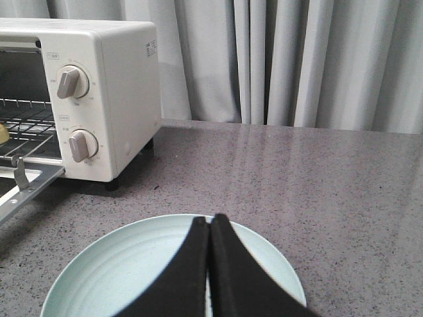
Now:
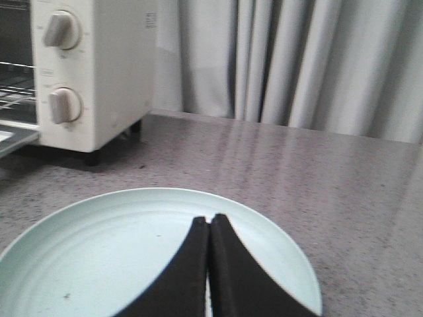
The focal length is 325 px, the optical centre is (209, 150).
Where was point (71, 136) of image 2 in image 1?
[91, 169]
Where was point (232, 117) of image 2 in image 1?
[239, 120]
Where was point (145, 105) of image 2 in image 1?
[154, 126]
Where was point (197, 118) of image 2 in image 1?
[205, 126]
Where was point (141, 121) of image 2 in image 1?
[152, 139]
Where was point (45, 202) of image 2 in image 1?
[77, 232]
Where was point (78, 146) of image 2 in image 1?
[99, 177]
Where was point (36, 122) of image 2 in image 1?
[59, 156]
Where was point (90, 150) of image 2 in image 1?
[109, 180]
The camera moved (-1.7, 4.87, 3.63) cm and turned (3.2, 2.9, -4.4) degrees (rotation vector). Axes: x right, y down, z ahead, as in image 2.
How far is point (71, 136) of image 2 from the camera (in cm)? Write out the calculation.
Same point in image 1: (91, 169)
Lens distortion: small
With the camera's turn undone = (91, 169) rotated by (-3.2, -2.9, 4.4) degrees = (70, 178)
Parallax in y = 178 − 136 = 42 px
Pixels from centre = 178 − 150 = 28 px
Depth = (focal length × move down − pixels from centre × move ahead) / parallax = (325 × 4.87 − 28 × 3.63) / 42 = (1582.75 − 101.64) / 42 = 1481.11 / 42 = 35.3 cm
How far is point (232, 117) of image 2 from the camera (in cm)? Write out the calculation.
Same point in image 1: (239, 120)
Lens distortion: small
With the camera's turn undone = (239, 120) rotated by (-3.2, -2.9, 4.4) degrees = (224, 140)
Parallax in y = 140 − 117 = 23 px
Pixels from centre = 140 − 150 = -10 px
Depth = (focal length × move down − pixels from centre × move ahead) / parallax = (325 × 4.87 − (-10) × 3.63) / 23 = (1582.75 − (-36.3)) / 23 = 1619.05 / 23 = 70.4 cm
